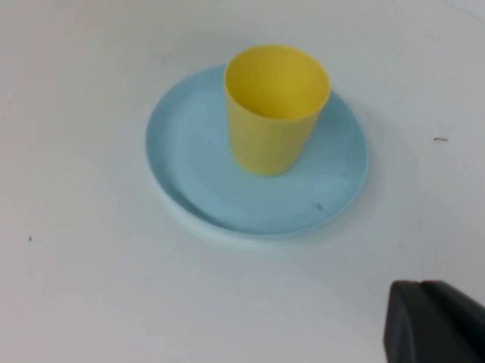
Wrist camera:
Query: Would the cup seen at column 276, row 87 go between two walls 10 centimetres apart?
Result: yep
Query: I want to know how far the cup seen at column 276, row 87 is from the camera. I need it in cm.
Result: 34.4 centimetres
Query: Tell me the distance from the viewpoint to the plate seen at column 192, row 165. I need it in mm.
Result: 365 millimetres
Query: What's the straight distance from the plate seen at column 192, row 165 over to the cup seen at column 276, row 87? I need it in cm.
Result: 9.0 centimetres
